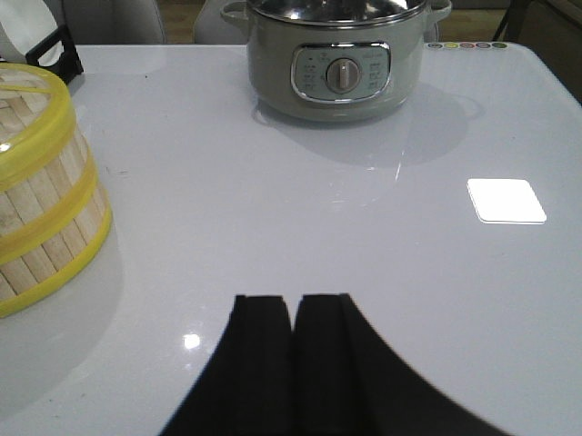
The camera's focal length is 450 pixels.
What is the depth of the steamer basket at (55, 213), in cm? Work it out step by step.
True size ≈ 19.8 cm
Edge pixels: (55, 76), (55, 290)
Apparent size = 290 − 76 = 214 px
Distance = focal length × true size / apparent size = 450 × 19.8 / 214 = 41.6 cm
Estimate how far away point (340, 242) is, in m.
0.439
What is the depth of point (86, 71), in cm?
76.4
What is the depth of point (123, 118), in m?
0.644
